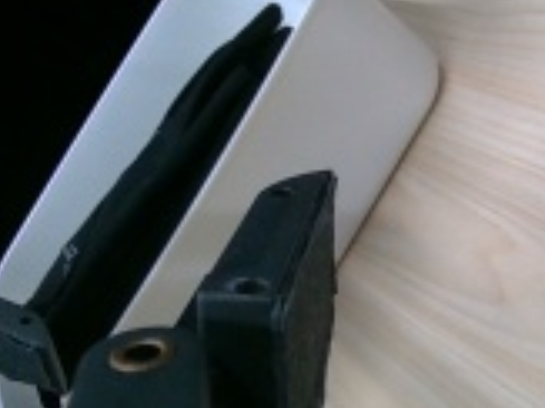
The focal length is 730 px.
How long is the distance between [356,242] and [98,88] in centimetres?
77.0

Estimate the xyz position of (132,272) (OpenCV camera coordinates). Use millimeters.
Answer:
(-64, 32, 361)

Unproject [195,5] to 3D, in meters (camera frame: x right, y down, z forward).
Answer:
(-0.048, -0.131, 0.489)

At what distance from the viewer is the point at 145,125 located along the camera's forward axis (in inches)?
19.86

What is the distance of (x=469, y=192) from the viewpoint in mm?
326

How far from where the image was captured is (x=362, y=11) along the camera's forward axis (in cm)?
33.5

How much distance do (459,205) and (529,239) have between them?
0.047m

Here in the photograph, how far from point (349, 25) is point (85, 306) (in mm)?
176

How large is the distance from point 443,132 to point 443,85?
31mm

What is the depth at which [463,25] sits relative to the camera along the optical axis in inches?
15.14

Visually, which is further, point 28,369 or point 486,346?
point 486,346

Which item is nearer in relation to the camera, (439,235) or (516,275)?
(516,275)

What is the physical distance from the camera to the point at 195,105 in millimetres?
374

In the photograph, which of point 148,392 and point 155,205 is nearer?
point 148,392

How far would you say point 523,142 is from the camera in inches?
12.28

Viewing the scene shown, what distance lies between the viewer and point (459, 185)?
0.334 metres

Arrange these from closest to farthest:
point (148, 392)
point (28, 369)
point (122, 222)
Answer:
point (148, 392)
point (28, 369)
point (122, 222)

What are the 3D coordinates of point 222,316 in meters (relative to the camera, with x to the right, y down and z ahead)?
(-0.004, 0.011, 0.073)

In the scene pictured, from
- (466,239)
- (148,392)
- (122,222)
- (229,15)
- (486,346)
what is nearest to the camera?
(148,392)

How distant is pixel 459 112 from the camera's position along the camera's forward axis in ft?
1.168

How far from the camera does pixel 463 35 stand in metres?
0.381

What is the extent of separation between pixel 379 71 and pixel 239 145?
3.14 inches

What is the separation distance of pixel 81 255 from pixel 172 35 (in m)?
0.190
